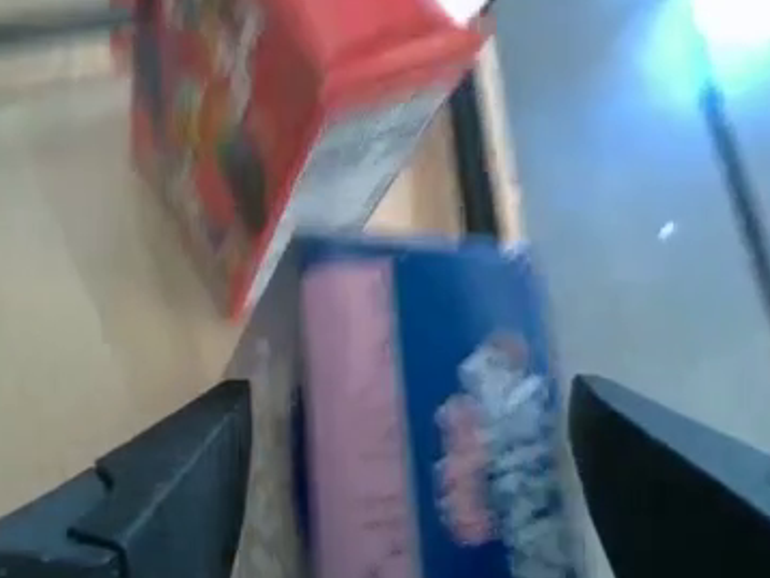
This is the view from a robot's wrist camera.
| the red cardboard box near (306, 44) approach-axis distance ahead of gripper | 3.7 centimeters |
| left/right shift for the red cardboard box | left by 1.9 centimeters |
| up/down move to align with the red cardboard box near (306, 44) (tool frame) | up by 5.2 centimeters |
